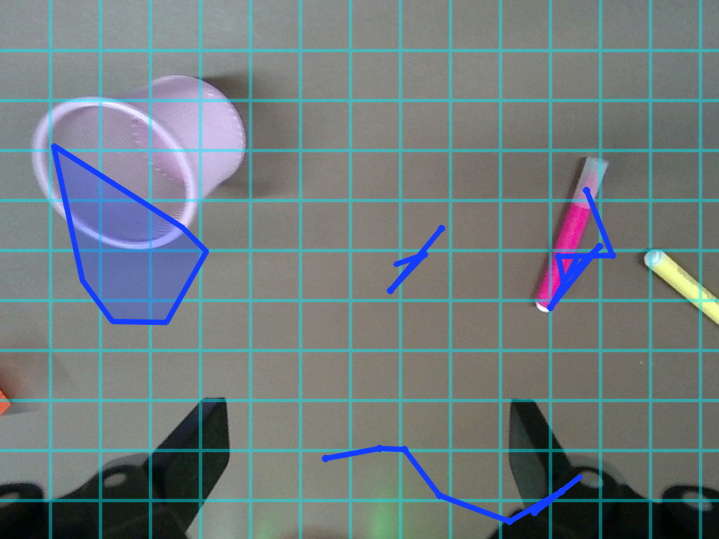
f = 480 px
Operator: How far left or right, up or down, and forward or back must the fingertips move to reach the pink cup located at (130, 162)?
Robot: 18.1 cm left; 10.7 cm up; 18.4 cm forward
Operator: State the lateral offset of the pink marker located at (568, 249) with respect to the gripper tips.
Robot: 14.3 cm right
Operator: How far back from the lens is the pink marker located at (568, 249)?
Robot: 37.5 cm
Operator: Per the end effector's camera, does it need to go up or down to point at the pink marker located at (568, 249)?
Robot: up
